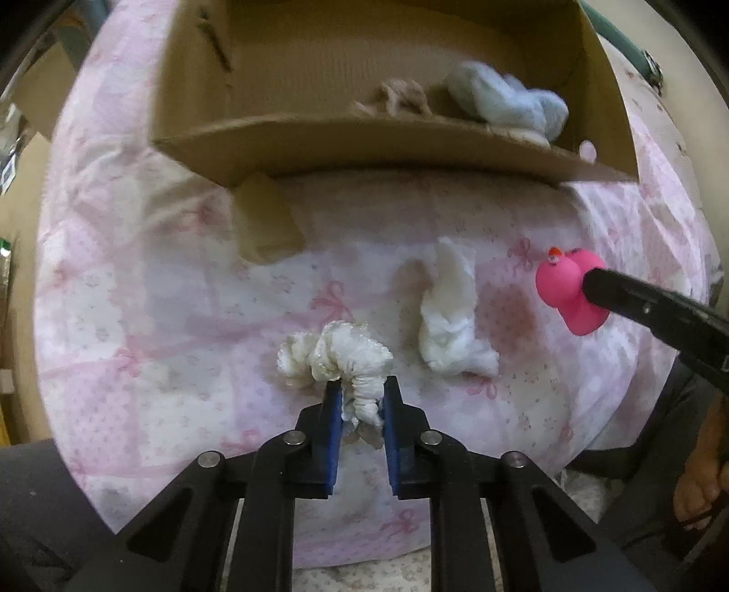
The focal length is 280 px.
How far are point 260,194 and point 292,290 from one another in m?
0.054

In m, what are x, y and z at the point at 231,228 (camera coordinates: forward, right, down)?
(0.132, -0.068, -0.043)

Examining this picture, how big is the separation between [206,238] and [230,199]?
1.03 inches

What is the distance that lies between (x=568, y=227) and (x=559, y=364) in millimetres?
103

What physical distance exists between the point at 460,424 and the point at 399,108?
0.659 feet

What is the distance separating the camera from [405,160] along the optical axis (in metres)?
0.133

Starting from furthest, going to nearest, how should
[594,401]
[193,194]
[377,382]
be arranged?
[594,401]
[193,194]
[377,382]

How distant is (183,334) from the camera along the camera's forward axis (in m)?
0.123

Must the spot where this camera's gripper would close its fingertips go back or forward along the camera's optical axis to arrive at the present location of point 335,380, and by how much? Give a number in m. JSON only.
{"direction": "back", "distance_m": 0.018}

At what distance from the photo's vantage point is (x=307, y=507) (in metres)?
0.108

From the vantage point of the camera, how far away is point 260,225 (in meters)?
0.128

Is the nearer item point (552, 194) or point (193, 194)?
point (193, 194)

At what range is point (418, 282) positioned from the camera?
149mm

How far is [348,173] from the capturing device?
0.485 ft

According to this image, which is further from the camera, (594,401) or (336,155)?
(594,401)

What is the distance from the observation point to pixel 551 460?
139 mm

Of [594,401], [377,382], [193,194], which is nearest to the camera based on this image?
[377,382]

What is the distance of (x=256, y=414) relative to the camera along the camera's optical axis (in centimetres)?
12.1

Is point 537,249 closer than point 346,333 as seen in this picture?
No

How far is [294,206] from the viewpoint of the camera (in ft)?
0.463

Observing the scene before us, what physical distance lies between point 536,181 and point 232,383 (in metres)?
0.243

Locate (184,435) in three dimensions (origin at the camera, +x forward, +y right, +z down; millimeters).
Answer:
(108, -88, 62)

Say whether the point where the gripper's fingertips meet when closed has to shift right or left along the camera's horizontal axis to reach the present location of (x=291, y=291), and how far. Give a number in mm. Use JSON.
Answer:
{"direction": "left", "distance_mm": 35}

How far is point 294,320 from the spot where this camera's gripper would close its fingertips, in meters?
0.045

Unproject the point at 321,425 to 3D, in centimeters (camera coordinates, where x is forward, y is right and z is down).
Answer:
(8.8, -1.3, 3.9)

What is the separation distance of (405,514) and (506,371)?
99 millimetres

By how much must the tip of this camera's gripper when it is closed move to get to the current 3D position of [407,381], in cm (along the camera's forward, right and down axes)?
(0.9, 2.4, 0.2)
